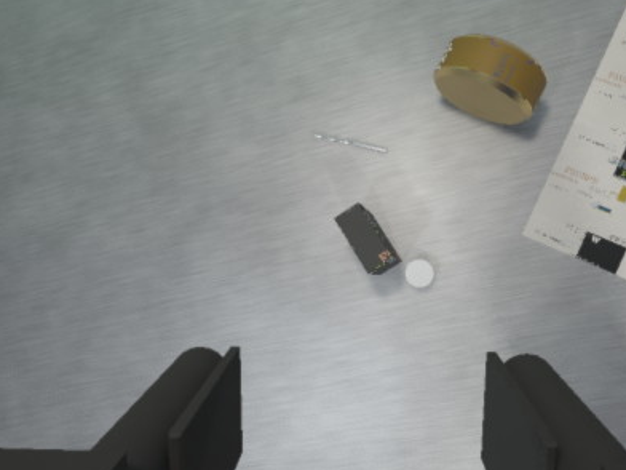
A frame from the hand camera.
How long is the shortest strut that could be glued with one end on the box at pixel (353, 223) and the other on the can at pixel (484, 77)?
11.7cm
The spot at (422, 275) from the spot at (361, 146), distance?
13.1cm
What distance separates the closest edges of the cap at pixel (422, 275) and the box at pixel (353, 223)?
0.7cm
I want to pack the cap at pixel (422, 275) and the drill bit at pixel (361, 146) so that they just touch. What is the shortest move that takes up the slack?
10.2cm
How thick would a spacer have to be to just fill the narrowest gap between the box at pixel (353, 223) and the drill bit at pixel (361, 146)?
5.6cm
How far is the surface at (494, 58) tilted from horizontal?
1 degree
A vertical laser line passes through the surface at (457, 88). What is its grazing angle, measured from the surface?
0 degrees
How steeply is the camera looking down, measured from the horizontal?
73 degrees
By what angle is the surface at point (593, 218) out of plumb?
90 degrees
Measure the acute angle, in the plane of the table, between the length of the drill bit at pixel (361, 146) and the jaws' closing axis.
15 degrees
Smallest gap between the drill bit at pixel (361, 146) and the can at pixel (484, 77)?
6.6cm
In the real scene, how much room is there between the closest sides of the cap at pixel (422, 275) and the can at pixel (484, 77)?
13.5cm
